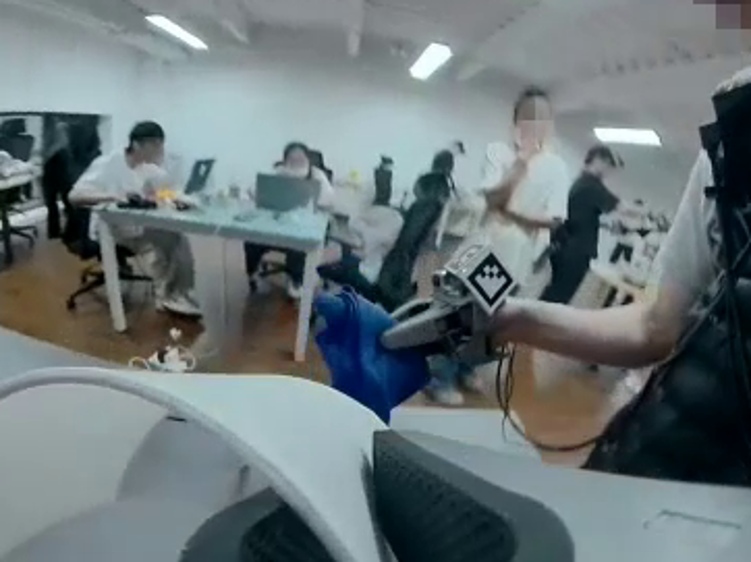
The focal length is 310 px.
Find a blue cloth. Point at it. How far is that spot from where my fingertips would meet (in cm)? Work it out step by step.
Where the fingertips would meet: pixel (373, 416), depth: about 11.0 cm
Blue cloth: pixel (380, 378), depth: about 38.0 cm
Forward = object depth - fingertip depth = 38.0 - 11.0 = 27.0 cm
Right of the fingertips: about 2.8 cm
Down from the fingertips: about 8.0 cm
Total distance = sqrt(forward^2 + right^2 + down^2) = sqrt(27.0^2 + 2.8^2 + 8.0^2) = 28.3 cm
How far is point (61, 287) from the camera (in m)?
1.838
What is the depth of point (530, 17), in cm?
228.4
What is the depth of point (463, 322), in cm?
39.3
